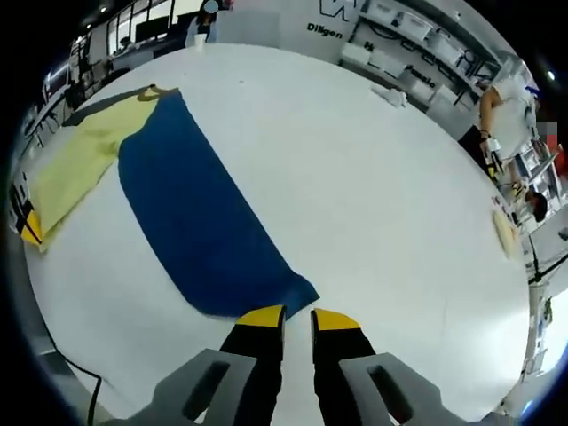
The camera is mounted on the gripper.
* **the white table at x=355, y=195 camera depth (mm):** 229
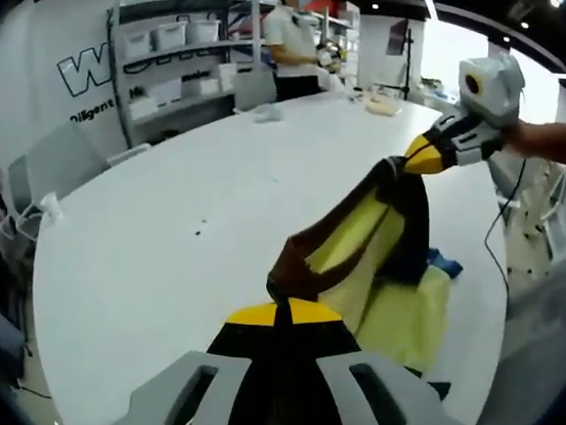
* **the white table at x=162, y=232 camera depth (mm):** 391
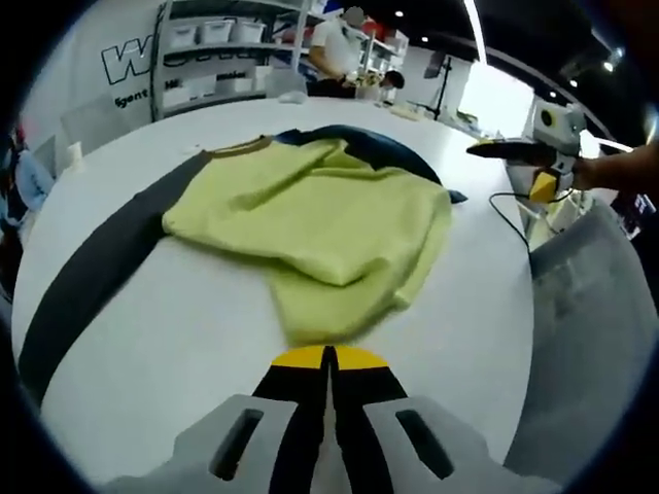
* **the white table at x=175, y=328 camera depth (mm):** 108
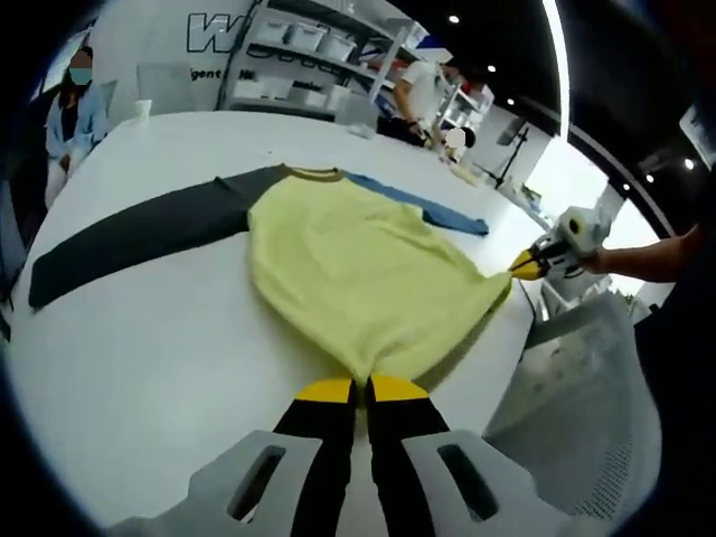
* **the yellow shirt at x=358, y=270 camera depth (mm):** 260
